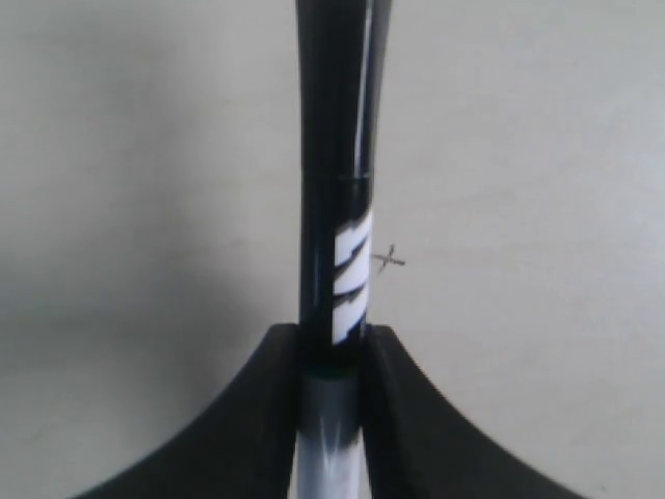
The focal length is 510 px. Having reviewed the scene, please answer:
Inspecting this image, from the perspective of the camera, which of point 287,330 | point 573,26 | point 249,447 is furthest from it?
point 573,26

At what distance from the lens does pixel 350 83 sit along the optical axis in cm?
8.0

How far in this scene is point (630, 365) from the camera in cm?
15.4

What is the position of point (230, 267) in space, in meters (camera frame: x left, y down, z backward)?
(0.027, 0.011, -0.139)

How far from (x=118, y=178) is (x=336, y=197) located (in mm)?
71

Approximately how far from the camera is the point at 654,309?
0.151 meters

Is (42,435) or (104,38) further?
(42,435)

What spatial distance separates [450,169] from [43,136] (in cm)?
10.4

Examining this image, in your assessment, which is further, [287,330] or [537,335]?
[537,335]

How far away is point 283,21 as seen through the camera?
12.7 cm

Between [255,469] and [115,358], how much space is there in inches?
3.67

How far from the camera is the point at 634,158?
14.1 cm

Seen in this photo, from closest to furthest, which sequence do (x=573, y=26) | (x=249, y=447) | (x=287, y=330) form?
(x=249, y=447) < (x=287, y=330) < (x=573, y=26)

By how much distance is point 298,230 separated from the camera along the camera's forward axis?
0.452 feet

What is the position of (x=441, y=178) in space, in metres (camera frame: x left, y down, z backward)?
(-0.030, -0.013, -0.138)

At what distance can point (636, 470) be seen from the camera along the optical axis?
16.2 centimetres

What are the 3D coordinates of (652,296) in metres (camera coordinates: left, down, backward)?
(-0.093, 0.020, -0.150)

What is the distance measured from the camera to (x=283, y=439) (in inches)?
3.38

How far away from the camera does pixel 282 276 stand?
140 mm

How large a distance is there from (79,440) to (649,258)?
170mm

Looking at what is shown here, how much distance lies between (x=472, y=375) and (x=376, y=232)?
0.172 feet

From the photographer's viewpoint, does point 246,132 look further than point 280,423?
Yes

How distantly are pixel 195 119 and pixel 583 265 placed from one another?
0.373 ft
